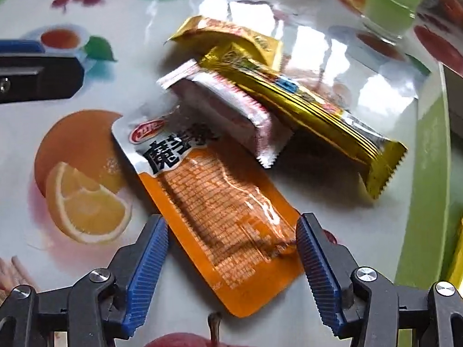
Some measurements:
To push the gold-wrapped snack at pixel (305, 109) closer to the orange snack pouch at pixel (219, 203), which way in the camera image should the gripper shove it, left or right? left
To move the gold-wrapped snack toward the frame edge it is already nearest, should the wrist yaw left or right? left
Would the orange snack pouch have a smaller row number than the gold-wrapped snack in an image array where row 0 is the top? no
